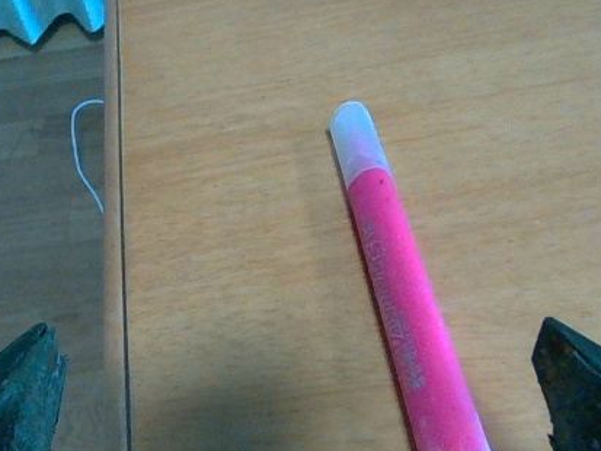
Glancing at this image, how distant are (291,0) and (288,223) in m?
0.159

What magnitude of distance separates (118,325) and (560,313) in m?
0.130

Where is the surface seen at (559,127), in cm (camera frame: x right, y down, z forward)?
(9.5, -3.6, 22.6)

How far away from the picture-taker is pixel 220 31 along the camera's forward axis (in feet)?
0.950

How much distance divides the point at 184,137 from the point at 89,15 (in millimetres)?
1133

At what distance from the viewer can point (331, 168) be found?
0.712 feet

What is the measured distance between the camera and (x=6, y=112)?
43.02 inches

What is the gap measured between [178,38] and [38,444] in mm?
237

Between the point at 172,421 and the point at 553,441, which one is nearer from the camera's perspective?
the point at 553,441

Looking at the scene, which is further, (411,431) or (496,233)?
(496,233)

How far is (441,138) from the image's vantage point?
0.225 m

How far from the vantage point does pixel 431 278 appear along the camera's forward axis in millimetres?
182

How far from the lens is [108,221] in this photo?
207 mm

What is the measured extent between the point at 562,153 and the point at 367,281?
0.295 feet

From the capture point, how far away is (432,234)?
0.193 metres

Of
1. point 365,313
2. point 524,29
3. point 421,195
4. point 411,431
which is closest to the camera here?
point 411,431

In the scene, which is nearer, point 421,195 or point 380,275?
point 380,275

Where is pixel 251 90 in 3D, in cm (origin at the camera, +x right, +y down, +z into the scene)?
(-2.2, -5.9, 25.3)

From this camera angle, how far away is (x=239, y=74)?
0.262 metres

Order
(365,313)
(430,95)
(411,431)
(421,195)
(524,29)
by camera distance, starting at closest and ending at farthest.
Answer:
(411,431) → (365,313) → (421,195) → (430,95) → (524,29)

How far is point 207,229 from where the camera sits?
0.199 metres

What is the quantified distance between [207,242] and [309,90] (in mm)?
91

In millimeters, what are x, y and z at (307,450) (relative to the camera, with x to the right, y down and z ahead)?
(2, 57, 148)
